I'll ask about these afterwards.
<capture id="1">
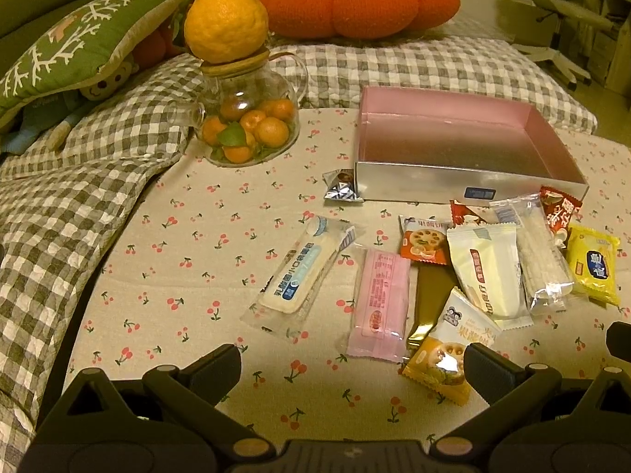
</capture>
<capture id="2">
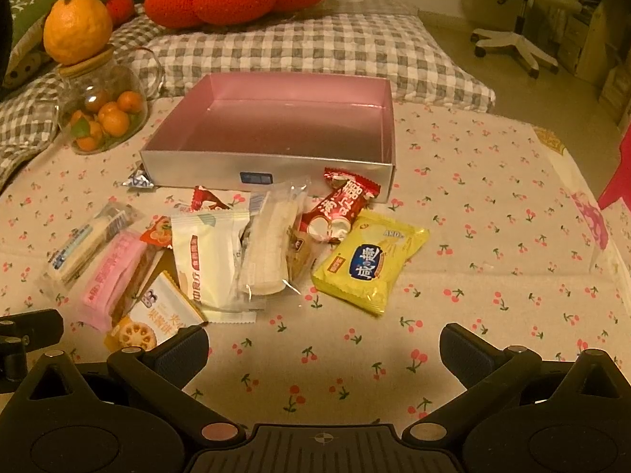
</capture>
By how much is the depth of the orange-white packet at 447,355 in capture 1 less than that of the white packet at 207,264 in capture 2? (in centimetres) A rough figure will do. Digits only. 3
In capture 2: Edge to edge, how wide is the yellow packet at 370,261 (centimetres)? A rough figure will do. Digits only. 5
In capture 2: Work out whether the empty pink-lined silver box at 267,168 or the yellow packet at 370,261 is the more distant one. empty pink-lined silver box
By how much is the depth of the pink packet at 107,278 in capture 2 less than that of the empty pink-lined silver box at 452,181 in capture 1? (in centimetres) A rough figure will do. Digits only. 7
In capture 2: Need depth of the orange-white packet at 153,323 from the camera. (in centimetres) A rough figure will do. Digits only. 22
